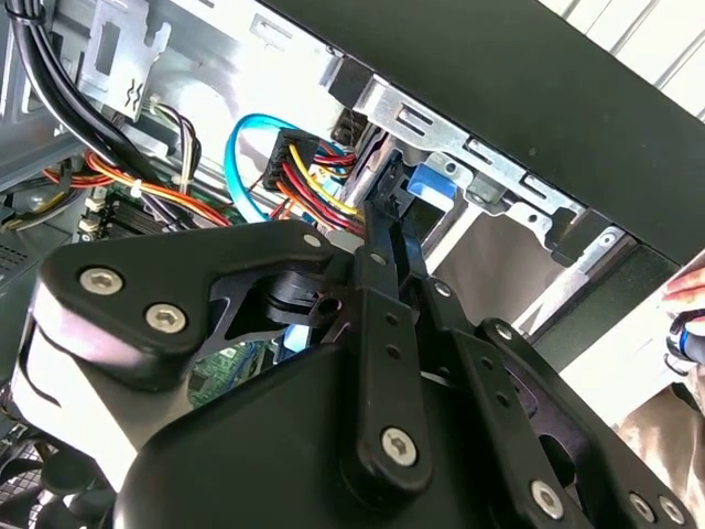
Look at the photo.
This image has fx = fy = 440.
[INFO] the surface at (57,347) camera range (cm): 6.9
[INFO] which nearer the surface at (44,325) or the surface at (576,142): surface at (44,325)
[INFO] the surface at (304,445) range from camera (cm): 6.6
[INFO] the surface at (576,142) to the surface at (44,325) straight line (cm): 13.6
[INFO] larger camera distance the surface at (267,298) or the surface at (280,443): surface at (267,298)
